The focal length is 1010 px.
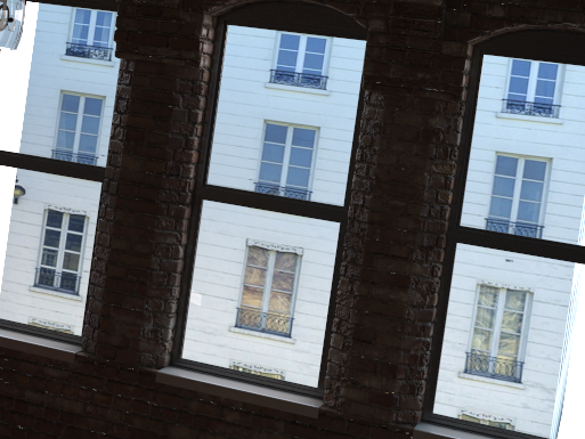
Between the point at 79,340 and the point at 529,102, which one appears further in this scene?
the point at 79,340

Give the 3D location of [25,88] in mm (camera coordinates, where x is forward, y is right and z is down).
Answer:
(6131, -1618, -797)

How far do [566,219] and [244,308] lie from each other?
184 centimetres

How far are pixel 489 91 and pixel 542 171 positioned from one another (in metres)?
0.50

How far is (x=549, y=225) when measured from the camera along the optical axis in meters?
5.23

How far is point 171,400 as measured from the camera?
18.8 ft

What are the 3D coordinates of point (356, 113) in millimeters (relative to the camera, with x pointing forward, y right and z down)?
(5505, 350, -582)

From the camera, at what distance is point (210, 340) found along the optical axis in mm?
5829

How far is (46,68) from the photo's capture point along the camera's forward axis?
608 cm

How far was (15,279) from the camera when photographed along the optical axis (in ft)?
20.3

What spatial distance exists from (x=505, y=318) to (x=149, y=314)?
6.45ft

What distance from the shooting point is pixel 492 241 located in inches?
208

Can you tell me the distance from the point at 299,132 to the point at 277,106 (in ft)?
0.64

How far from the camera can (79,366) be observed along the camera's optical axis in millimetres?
5905

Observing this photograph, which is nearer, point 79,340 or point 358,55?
point 358,55

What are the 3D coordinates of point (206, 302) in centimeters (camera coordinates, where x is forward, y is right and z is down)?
(582, -48, 47)

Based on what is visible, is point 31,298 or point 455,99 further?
point 31,298

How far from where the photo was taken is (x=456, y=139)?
5226 millimetres

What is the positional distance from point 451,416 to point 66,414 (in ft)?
7.19

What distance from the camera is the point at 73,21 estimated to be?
237 inches

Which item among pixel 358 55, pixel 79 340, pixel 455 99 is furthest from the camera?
pixel 79 340

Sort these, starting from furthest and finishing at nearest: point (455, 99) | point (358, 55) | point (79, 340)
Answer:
point (79, 340)
point (358, 55)
point (455, 99)

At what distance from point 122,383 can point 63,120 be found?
159 centimetres
